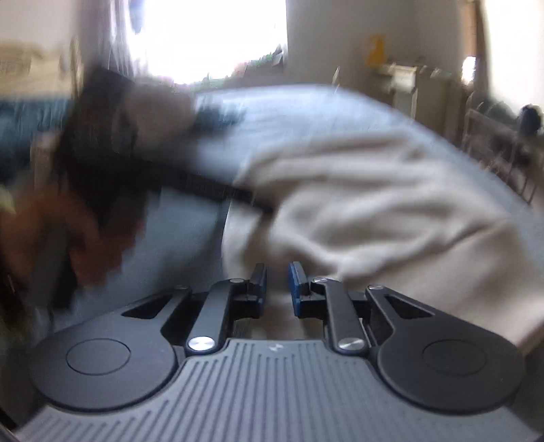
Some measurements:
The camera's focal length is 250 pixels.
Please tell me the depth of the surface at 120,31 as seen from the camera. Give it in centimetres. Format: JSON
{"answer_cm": 152.4}
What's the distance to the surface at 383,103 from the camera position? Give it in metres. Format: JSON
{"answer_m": 1.745}
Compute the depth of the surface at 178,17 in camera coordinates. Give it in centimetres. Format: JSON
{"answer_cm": 184.7}
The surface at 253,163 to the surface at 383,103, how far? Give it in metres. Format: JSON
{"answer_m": 1.852}
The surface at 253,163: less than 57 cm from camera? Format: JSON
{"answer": true}
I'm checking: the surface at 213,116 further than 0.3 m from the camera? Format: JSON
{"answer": true}
